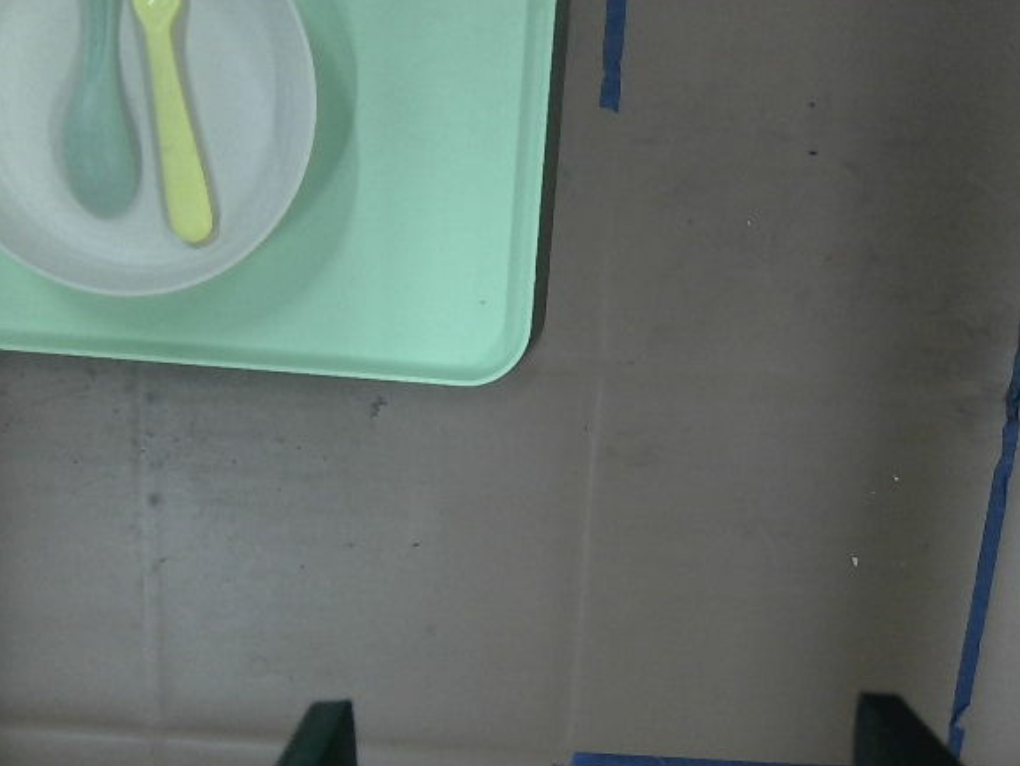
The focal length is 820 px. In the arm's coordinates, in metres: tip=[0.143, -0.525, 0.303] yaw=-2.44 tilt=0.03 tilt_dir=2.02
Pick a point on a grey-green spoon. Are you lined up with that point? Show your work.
Grey-green spoon: pixel (101, 142)
Where the gripper would land: (566, 459)
Gap right in the image ≈ -0.240 m
Gap up in the image ≈ 0.174 m
Image right, in the arm's axes = (cos(yaw), sin(yaw)) = (cos(-2.44), sin(-2.44)) = (-0.764, -0.645)
Image up, in the arm's axes = (-sin(yaw), cos(yaw)) = (0.645, -0.764)
Move = gap right · image right + gap up · image up = -0.240 · (-0.764, -0.645) + 0.174 · (0.645, -0.764) = (0.296, 0.022) m
Target = tip + move = (0.143, -0.525) + (0.296, 0.022) = (0.439, -0.503) m
Distance to move = √(0.296² + 0.022²) = 0.297 m
Lined up (within 0.02 m)? 0.297 ≥ 0.02, so no
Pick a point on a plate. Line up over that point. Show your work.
Plate: pixel (246, 53)
Where the gripper would land: (566, 459)
Gap right in the image ≈ -0.161 m
Gap up in the image ≈ 0.216 m
Image right, in the arm's axes = (cos(yaw), sin(yaw)) = (cos(-2.44), sin(-2.44)) = (-0.764, -0.645)
Image up, in the arm's axes = (-sin(yaw), cos(yaw)) = (0.645, -0.764)
Move = gap right · image right + gap up · image up = -0.161 · (-0.764, -0.645) + 0.216 · (0.645, -0.764) = (0.262, -0.061) m
Target = tip + move = (0.143, -0.525) + (0.262, -0.061) = (0.405, -0.586) m
Distance to move = √(0.262² + (-0.061)²) = 0.269 m
Lined up to begin with (within 0.02 m)? 0.269 ≥ 0.02, so no
